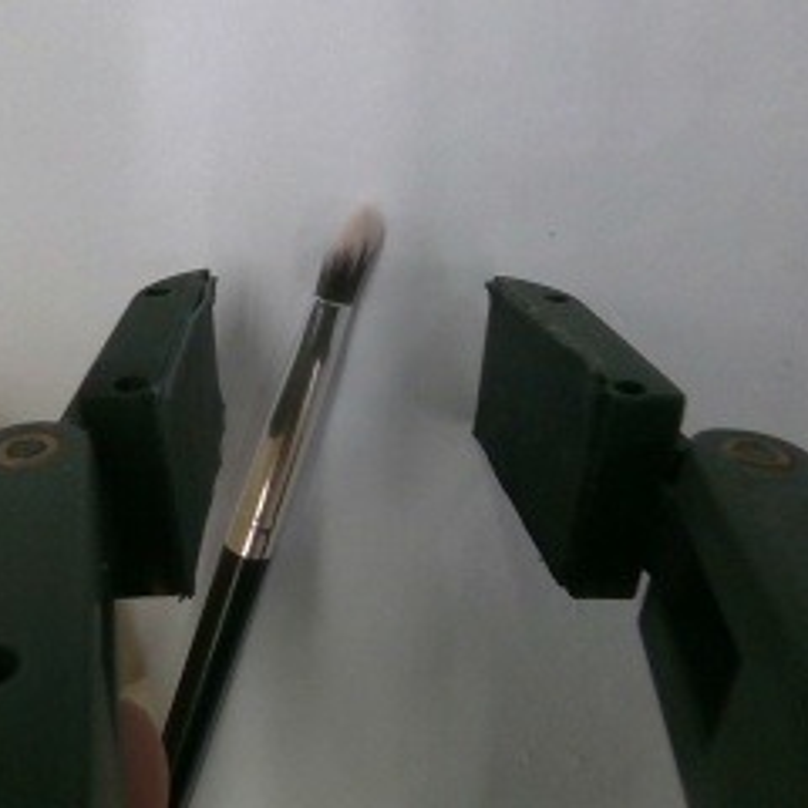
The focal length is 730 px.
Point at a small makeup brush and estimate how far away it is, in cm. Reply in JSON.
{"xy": [351, 257], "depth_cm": 10.7}
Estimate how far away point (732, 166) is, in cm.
9.9
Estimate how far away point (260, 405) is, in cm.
11.3
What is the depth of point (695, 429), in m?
0.11
